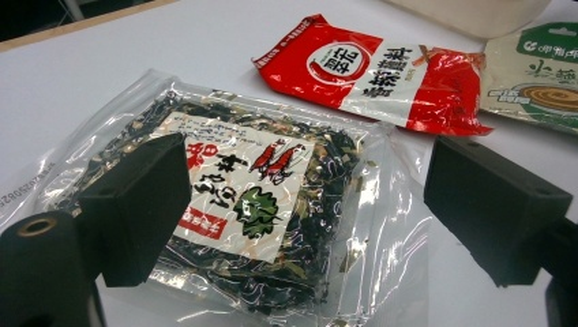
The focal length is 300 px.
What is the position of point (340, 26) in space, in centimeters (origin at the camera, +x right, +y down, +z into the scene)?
(6.5, -17.4, 37.4)

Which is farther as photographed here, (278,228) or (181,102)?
(181,102)

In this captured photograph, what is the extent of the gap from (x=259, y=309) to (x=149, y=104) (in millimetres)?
194

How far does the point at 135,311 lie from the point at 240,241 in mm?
61

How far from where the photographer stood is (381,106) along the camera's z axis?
10.07 inches

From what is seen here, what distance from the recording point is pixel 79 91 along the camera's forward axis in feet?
0.911

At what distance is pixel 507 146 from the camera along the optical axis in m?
0.243

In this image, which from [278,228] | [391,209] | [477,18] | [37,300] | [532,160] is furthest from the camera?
[477,18]

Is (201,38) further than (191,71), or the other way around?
(201,38)

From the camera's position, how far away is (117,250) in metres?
0.068

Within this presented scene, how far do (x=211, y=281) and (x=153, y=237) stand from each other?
85 millimetres

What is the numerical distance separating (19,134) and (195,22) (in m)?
0.231

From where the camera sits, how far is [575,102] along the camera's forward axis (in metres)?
0.251

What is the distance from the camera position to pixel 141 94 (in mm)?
264

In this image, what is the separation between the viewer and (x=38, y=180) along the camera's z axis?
8.09 inches

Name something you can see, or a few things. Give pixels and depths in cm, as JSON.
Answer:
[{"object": "seaweed bag", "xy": [233, 205], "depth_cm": 18.2}]

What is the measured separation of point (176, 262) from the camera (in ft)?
0.523

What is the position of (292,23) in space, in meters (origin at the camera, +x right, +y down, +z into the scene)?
(0.004, -0.179, 0.377)
